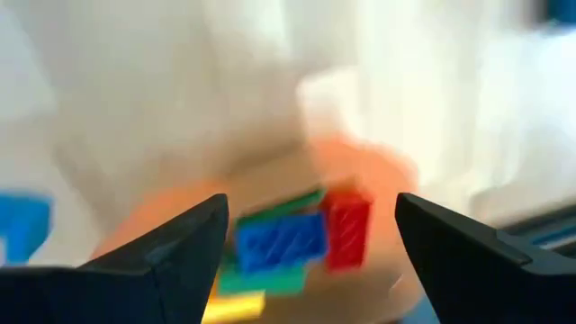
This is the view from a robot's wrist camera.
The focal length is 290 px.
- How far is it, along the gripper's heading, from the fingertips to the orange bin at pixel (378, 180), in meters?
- 0.123 m.
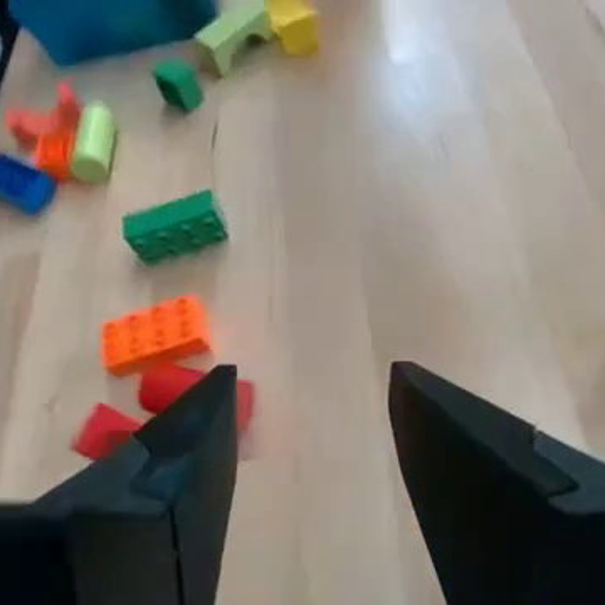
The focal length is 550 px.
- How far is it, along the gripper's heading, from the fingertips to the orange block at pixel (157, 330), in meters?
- 0.205 m.
